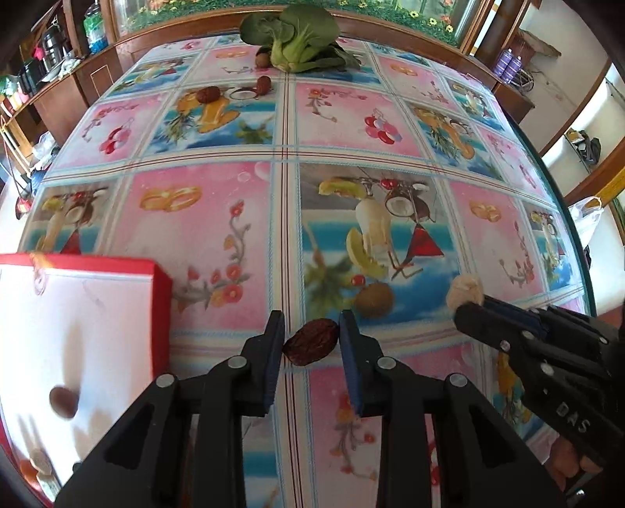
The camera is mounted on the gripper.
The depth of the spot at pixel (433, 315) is 14.5 cm.
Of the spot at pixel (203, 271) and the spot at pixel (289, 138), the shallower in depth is the spot at pixel (203, 271).
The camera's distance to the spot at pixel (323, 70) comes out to 25.8 cm.
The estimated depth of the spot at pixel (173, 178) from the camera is 16.1 cm.
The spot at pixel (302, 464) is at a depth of 10.0 cm.
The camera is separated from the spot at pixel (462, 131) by 25.2 cm.
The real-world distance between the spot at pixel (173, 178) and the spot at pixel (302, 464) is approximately 21.8 cm.
